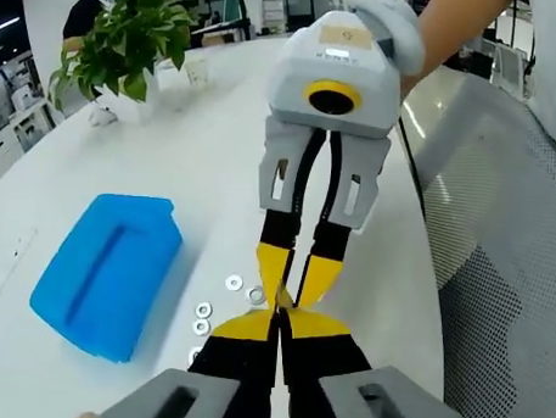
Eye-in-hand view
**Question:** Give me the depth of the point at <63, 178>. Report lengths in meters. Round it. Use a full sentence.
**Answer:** From the lens, the point at <63, 178> is about 0.41 meters away.

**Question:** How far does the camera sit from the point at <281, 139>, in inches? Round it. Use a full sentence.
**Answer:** The point at <281, 139> is at a depth of 6 inches.

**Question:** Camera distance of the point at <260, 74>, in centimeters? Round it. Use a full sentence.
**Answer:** The point at <260, 74> lies at roughly 72 centimeters from the camera.

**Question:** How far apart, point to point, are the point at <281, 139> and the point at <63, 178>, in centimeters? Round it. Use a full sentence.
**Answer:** In the real scene, the point at <281, 139> and the point at <63, 178> are separated by 52 centimeters, point to point.

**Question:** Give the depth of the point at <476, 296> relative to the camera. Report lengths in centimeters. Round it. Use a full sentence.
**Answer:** The point at <476, 296> sits 18 centimeters from the camera.

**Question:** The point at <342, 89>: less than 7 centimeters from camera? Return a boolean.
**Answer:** false

